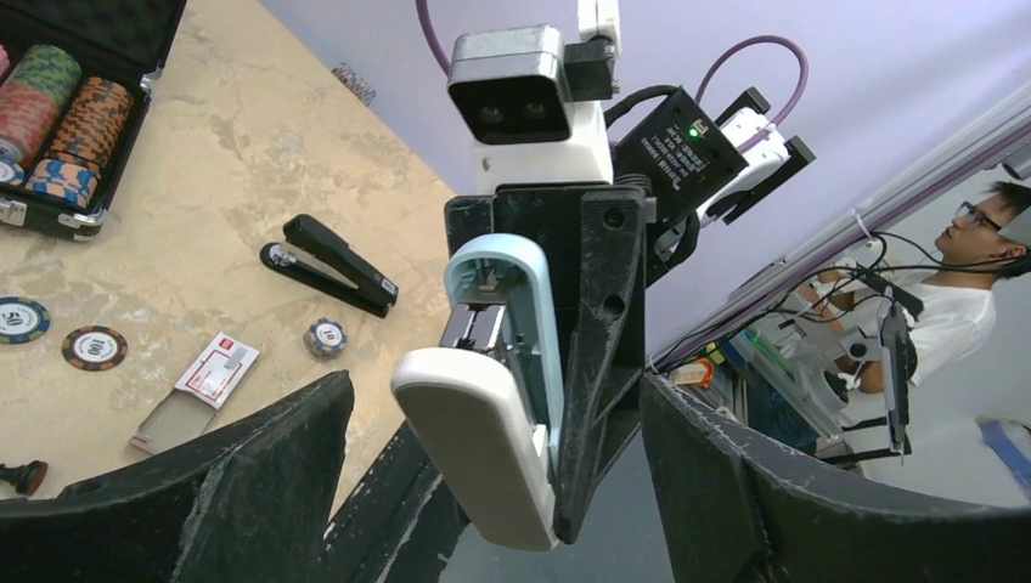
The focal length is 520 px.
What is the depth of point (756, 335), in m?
1.243
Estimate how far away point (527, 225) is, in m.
0.213
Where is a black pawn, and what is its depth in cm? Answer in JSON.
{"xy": [27, 485], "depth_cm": 32.5}
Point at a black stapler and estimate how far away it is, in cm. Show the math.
Location: (316, 260)
Opposite edges: (285, 239), (390, 308)
Size in pixels = sqrt((390 - 285)^2 + (308 - 239)^2) = 126 px
True size: about 13.7 cm
Distance = focal length * true size / size in pixels = 520 * 13.7 / 126 = 56.5 cm
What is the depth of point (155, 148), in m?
0.547
